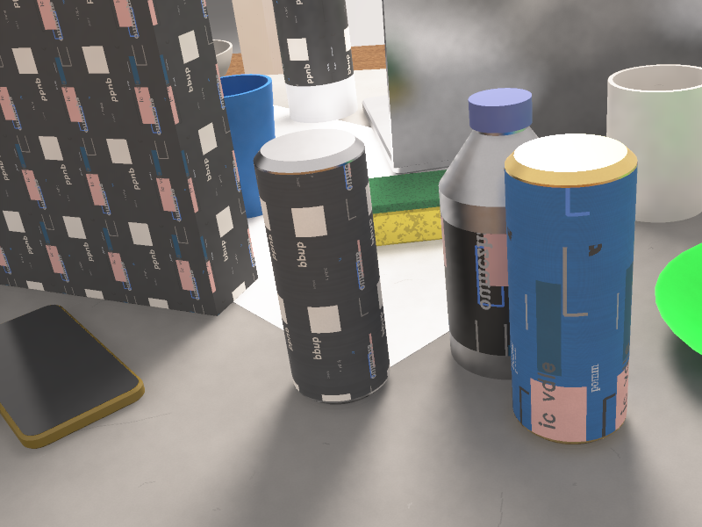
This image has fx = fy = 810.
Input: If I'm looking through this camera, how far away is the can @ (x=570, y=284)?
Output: 0.332 meters.
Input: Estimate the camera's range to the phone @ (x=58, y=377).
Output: 0.463 meters.
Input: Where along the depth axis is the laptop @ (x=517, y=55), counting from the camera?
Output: 0.647 meters.
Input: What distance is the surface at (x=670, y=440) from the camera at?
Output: 0.369 meters.
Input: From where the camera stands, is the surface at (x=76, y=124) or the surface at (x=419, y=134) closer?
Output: The surface at (x=76, y=124).
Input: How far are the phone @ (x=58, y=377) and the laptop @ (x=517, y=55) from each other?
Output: 0.420 meters.
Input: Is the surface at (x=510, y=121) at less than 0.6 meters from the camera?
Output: Yes.
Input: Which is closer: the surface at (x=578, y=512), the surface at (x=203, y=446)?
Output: The surface at (x=578, y=512).
